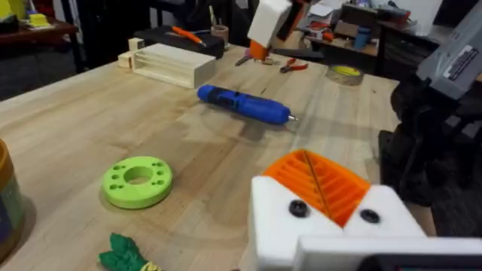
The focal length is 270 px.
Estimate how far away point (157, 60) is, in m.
0.687
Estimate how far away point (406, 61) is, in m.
1.373
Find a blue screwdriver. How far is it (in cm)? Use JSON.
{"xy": [260, 108], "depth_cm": 54.1}
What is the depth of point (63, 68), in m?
2.797
